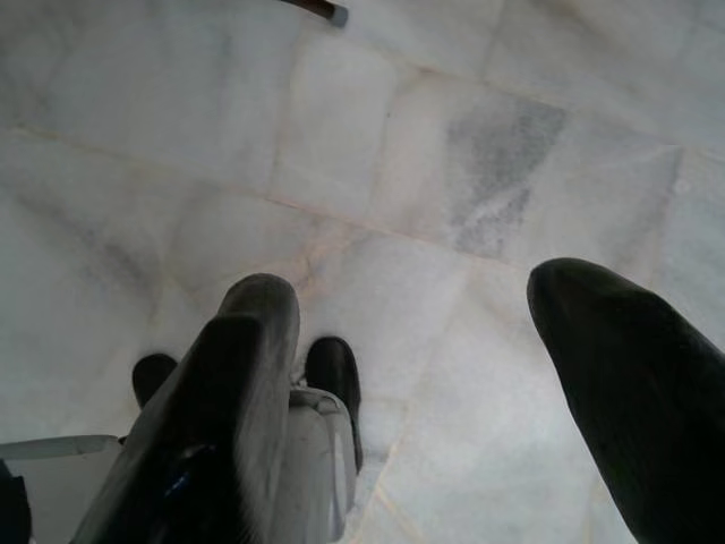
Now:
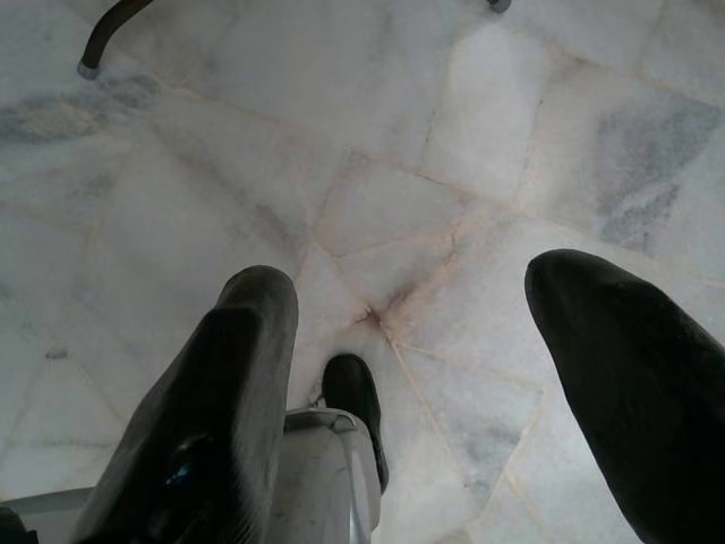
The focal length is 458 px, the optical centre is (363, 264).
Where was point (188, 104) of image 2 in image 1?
[26, 145]
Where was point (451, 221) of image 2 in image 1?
[305, 245]
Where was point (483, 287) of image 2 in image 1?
[341, 308]
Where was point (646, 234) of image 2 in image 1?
[500, 240]
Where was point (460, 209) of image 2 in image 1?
[313, 231]
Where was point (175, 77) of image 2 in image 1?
[8, 117]
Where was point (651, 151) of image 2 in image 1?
[501, 156]
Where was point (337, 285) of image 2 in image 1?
[193, 320]
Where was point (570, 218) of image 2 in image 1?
[424, 231]
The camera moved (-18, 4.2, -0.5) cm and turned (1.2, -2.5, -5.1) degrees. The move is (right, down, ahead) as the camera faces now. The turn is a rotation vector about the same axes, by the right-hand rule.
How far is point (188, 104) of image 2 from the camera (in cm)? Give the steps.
Same point in image 1: (26, 145)
Lens distortion: small
Corrected for the turn = (26, 145) rotated by (-1.2, 2.5, 5.1) degrees = (69, 131)
Shift in x = 69 - 188 = -119 px
Pixels from centre = 69 - 363 = -294 px
Depth = (focal length × move right - pixels from centre × move ahead) / shift = (458 × (-18) - (-294) × (-0.5)) / (-119) = (-8244 - 147) / (-119) = -8391 / (-119) = 70.5 cm
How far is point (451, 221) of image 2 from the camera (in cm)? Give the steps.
Same point in image 1: (305, 245)
Lens distortion: small
Corrected for the turn = (305, 245) rotated by (-1.2, 2.5, 5.1) degrees = (327, 250)
Shift in x = 327 - 451 = -124 px
Pixels from centre = 327 - 363 = -36 px
Depth = (focal length × move right - pixels from centre × move ahead) / shift = (458 × (-18) - (-36) × (-0.5)) / (-124) = (-8244 - 18) / (-124) = -8262 / (-124) = 66.6 cm
